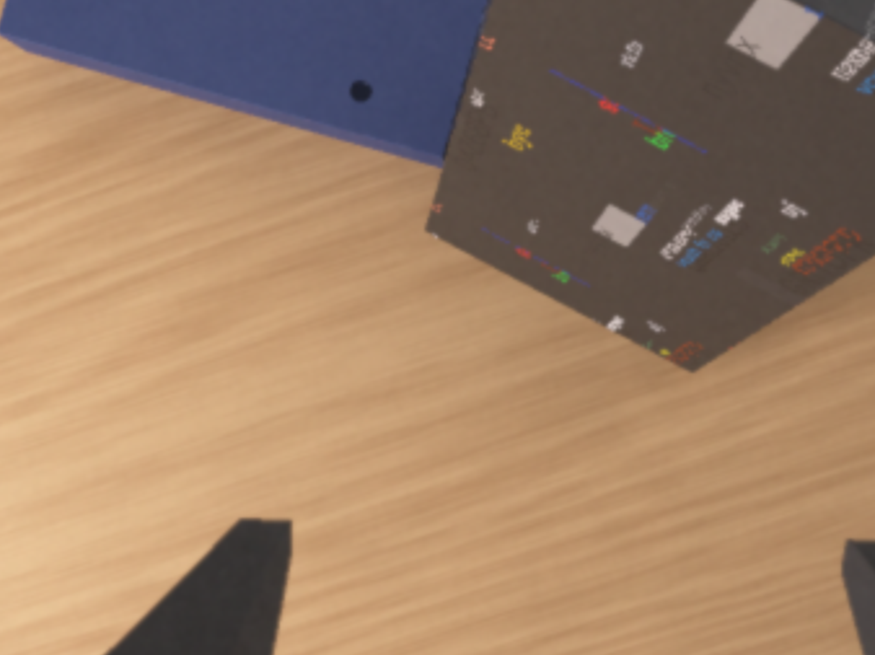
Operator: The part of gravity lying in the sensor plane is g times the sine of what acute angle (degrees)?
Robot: 1
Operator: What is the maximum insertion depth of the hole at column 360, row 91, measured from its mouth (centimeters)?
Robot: 0.9
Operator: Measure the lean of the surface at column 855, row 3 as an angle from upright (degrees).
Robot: 74
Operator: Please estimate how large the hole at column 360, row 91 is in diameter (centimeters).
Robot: 0.9
